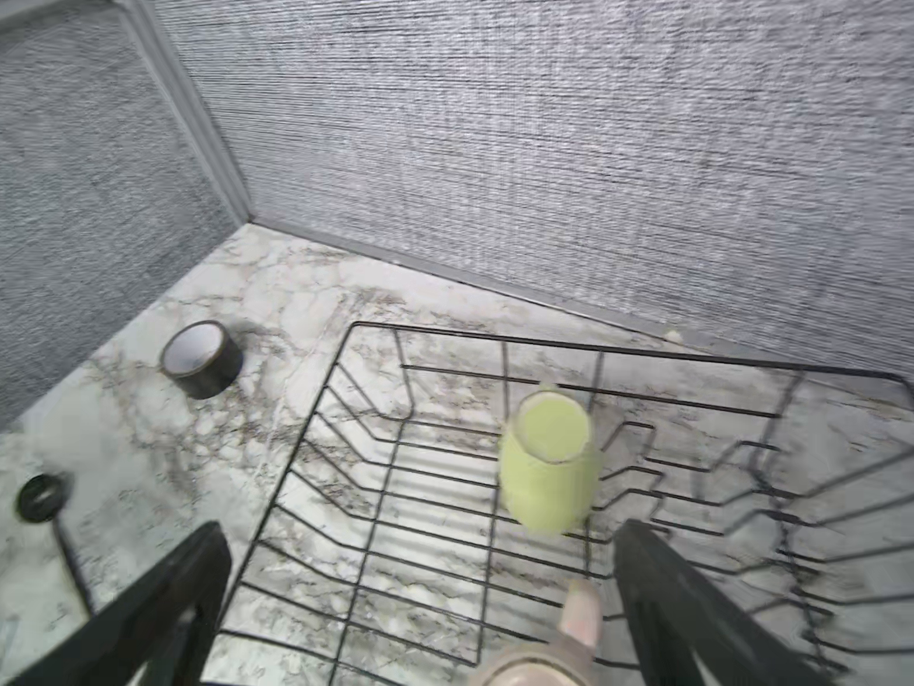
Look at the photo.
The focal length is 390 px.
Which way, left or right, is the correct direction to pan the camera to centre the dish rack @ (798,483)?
Right
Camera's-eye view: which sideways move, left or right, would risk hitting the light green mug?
Right
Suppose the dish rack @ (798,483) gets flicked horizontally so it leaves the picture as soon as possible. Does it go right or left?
Right
